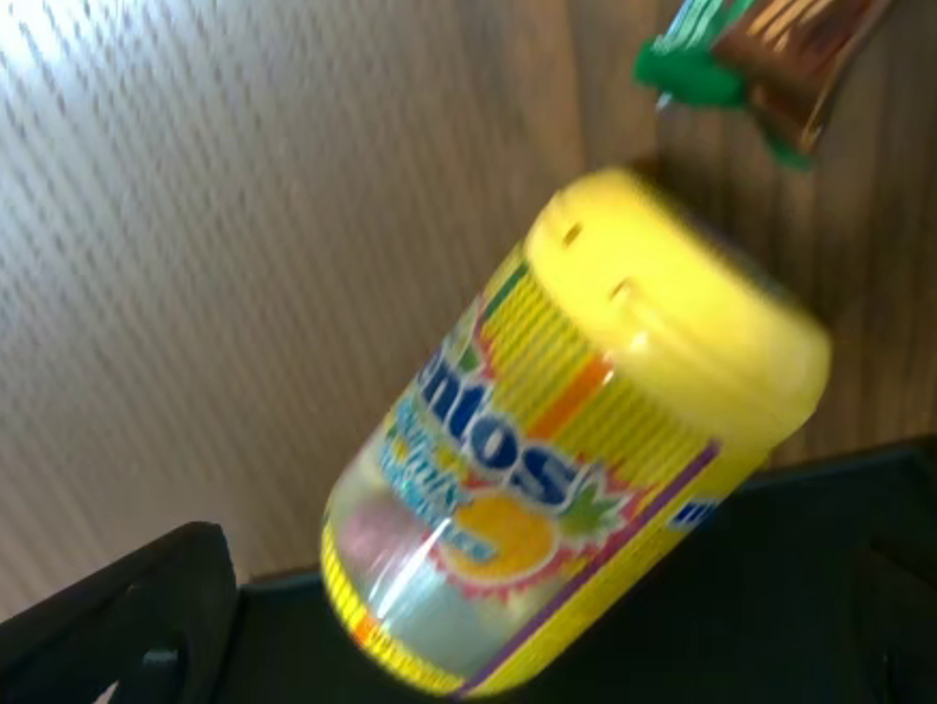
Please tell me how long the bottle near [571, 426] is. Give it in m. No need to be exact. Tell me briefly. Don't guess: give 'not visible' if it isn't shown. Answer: The longest measurement of the bottle near [571, 426] is around 0.09 m.
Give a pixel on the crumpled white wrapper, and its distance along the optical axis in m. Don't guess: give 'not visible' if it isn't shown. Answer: not visible
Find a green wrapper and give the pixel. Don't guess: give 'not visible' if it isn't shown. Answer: [783, 18]
